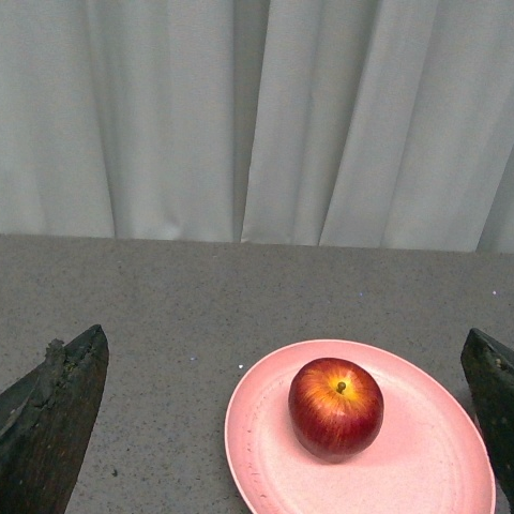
Relative to the gripper, is the salmon-pink plate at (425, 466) on the left? Yes or no? No
Lining up with the apple — what's the left/right and up/down move for the gripper in centimeters? A rough figure will do. 6 right; 20 down
Is the gripper going to be short of the salmon-pink plate even after moving 30 cm in the direction it points? Yes or no? No
From the fingertips, how far forward (along the gripper axis) is the apple in centimeters? A rough figure will do. Number only. 17
